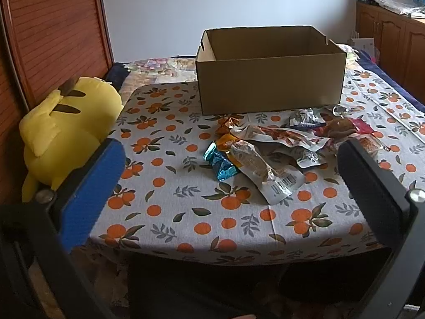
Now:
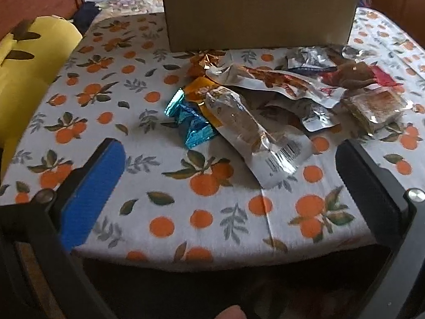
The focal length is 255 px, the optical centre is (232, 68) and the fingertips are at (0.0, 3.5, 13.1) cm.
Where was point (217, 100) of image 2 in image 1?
[238, 150]
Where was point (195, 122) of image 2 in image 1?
[224, 164]
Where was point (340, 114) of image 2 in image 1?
[327, 156]
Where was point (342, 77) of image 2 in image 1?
[330, 130]
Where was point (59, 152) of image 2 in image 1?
[123, 185]
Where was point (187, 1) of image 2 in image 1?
[215, 78]
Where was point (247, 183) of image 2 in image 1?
[259, 201]
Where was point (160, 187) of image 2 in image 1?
[201, 205]
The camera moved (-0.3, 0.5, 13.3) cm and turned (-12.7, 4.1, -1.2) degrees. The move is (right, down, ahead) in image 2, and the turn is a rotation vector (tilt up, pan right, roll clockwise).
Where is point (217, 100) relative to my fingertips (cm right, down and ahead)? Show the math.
Same point in image 1: (238, 150)
Lens distortion: small
Without the rotation = (238, 150) rotated by (12.7, -4.1, 1.2) degrees = (219, 91)
Parallax in y = 91 - 100 = -9 px, too small to triangulate
Depth by eye ≈ 28.3 cm
Right of the camera = (x - centre x) · depth / focal length = (217 - 232) · 28.3 / 255 = -1.7 cm
Down from the camera = (y - centre y) · depth / focal length = (100 - 68) · 28.3 / 255 = 3.6 cm
From the fingertips = (right, down, depth) - fingertips = (-1.7, 3.6, 28.3) - (0.0, 3.5, 13.1) = (-1.7, 0.1, 15.2) cm
Would closing now pinch that exact spot? no
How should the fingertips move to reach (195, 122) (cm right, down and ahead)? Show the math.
Same point in image 1: (224, 164)
Lens distortion: too large to triangulate
Depth by eye ≈ 26.1 cm
Right of the camera ≈ -3.9 cm
Down from the camera ≈ 5.7 cm
From the fingertips = (right, down, depth) - fingertips = (-3.9, 5.7, 26.1) - (0.0, 3.5, 13.1) = (-3.9, 2.2, 13.0) cm
Would closing now pinch that exact spot? no
